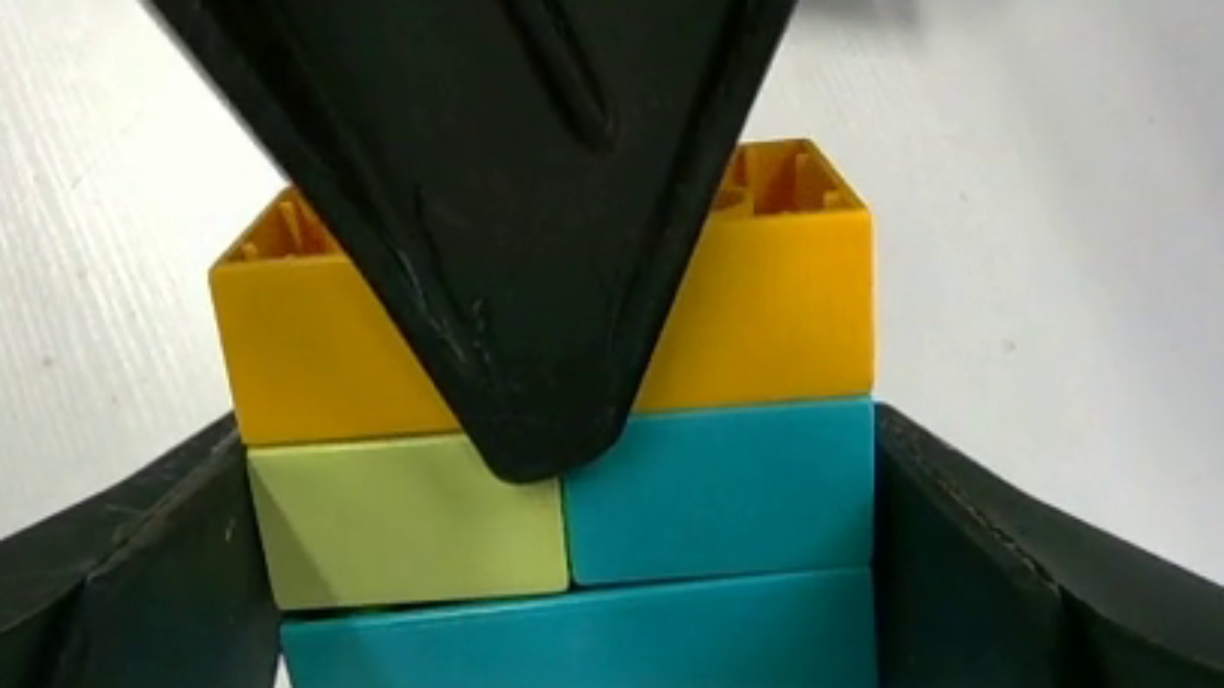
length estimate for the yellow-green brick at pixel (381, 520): 0.032 m
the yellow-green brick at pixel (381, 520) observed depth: 0.123 m
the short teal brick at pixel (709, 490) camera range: 0.121 m
